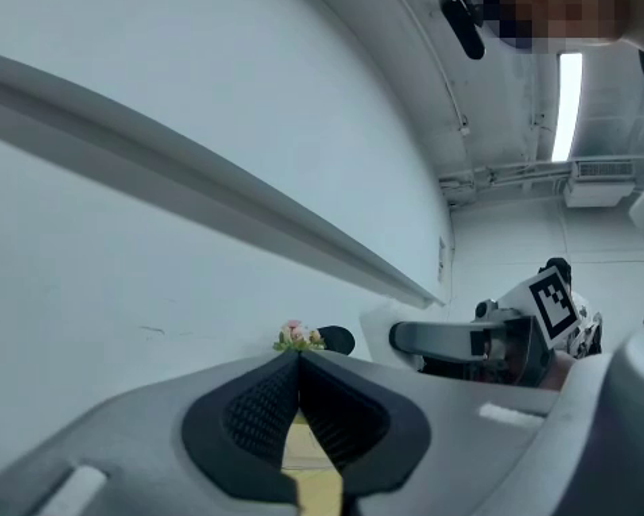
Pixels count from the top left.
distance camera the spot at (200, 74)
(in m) The spot at (200, 74) sits about 0.410 meters away.
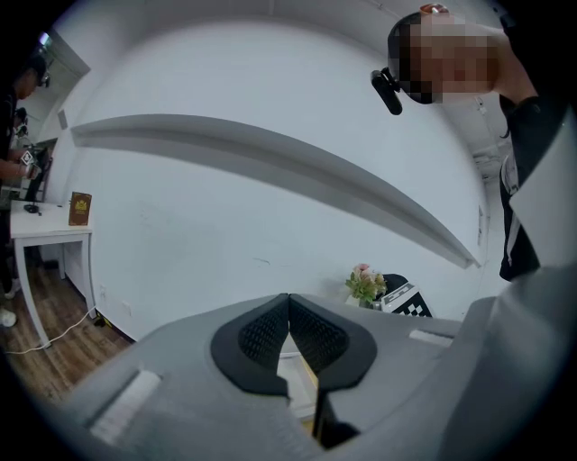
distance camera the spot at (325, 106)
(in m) The spot at (325, 106) sits about 0.495 meters away.
